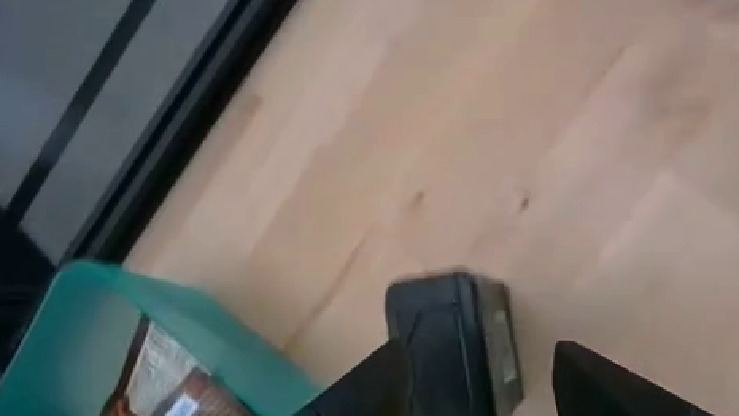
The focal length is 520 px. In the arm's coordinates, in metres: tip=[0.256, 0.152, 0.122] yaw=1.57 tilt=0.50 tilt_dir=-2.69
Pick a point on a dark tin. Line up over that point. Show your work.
Dark tin: pixel (456, 361)
Going straight down, the gripper lands at: (514, 355)
Error right in the picture: about -0.015 m
Error up in the picture: about 0.000 m
Picture right, in the arm's axes = (cos(yaw), sin(yaw)) = (cos(1.57), sin(1.57)) = (0.001, 1.000)
Picture up, in the arm's axes = (-sin(yaw), cos(yaw)) = (-1.000, 0.001)
Move = error right * picture right + error up * picture up = -0.015 * (0.001, 1.000) + 0.000 * (-1.000, 0.001) = (0.000, -0.015) m
New position = tip + move = (0.256, 0.152) + (0.000, -0.015) = (0.256, 0.137) m
Distance to move = sqrt(0.000^2 + (-0.015)^2) = 0.015 m
Lined up before moving (within 0.02 m)? 0.015 < 0.02, so yes
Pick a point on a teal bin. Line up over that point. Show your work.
Teal bin: pixel (48, 358)
Going straight down, the gripper lands at: (514, 355)
Error right in the picture: about -0.214 m
Error up in the picture: about -0.002 m
Picture right, in the arm's axes = (cos(yaw), sin(yaw)) = (cos(1.57), sin(1.57)) = (0.001, 1.000)
Picture up, in the arm's axes = (-sin(yaw), cos(yaw)) = (-1.000, 0.001)
Move = error right * picture right + error up * picture up = -0.214 * (0.001, 1.000) + (-0.002) * (-1.000, 0.001) = (0.002, -0.214) m
New position = tip + move = (0.256, 0.152) + (0.002, -0.214) = (0.258, -0.062) m
Distance to move = sqrt(0.002^2 + (-0.214)^2) = 0.214 m
Lined up before moving (within 0.02 m)? 0.214 >= 0.02, so no
